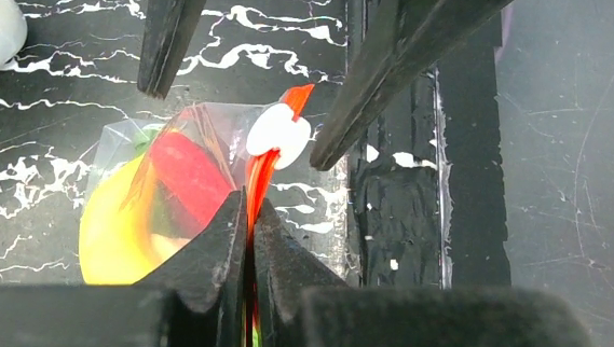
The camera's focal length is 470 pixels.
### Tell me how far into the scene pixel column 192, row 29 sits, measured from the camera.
0.128 meters.

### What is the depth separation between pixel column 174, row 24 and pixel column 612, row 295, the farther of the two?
0.293 meters.

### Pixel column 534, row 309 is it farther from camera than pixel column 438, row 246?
No.

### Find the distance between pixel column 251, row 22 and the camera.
0.423 meters.

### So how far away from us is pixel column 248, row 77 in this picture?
0.411 meters.

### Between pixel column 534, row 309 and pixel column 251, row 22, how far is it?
0.420 meters.

